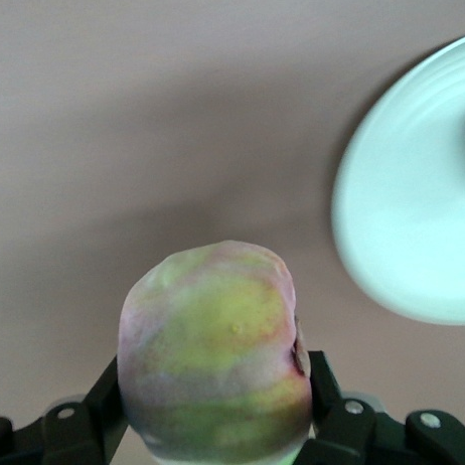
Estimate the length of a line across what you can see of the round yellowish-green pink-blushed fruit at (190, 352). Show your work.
Actual span ≈ 5.8 cm
Edge pixels: (118, 352), (306, 352)
Span in the image = 306 − 118 = 188 px
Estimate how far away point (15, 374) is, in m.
0.40
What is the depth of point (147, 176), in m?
0.30
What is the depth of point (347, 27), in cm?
24.6
